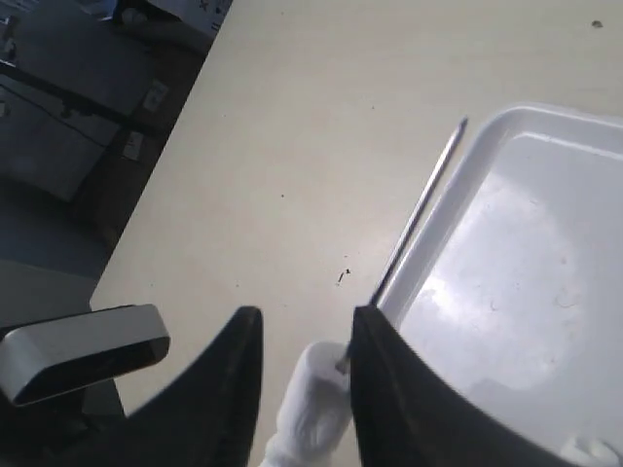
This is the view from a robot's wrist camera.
[request] If you stretched a string from the spot at pixel (408, 395) straight to the spot at pixel (390, 187), how long would it be?
[reply] ~0.304 meters
[request] Quick one: depth of the spot at pixel (408, 395)?
[reply] ~0.078 meters
[request] Need depth of the spot at pixel (598, 191) from the camera.
[reply] ~0.254 meters
[request] If I'm looking through this camera, how far away is the spot at pixel (400, 99)?
[reply] ~0.400 meters
[request] depth from camera for the spot at pixel (499, 96)
[reply] ~0.324 meters
[request] What is the Euclidean distance between the spot at pixel (559, 122) and the spot at pixel (49, 61)?
[reply] ~1.615 meters
